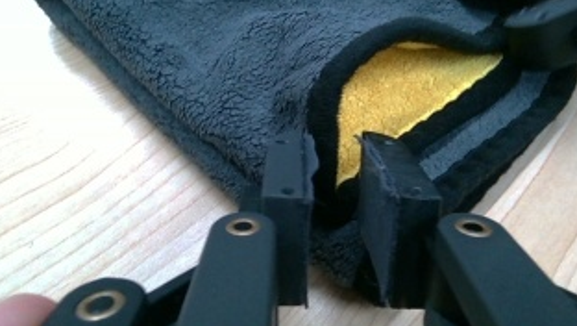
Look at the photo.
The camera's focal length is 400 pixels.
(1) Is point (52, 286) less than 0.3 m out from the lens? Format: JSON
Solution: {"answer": true}
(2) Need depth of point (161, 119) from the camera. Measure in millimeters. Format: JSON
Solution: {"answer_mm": 142}
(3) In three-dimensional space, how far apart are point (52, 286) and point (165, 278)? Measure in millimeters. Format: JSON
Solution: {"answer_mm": 31}
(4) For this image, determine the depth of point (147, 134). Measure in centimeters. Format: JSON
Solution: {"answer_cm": 14.6}
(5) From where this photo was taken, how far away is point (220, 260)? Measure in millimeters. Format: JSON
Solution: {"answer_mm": 65}
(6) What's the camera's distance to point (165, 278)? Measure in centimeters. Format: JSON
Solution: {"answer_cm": 11.5}
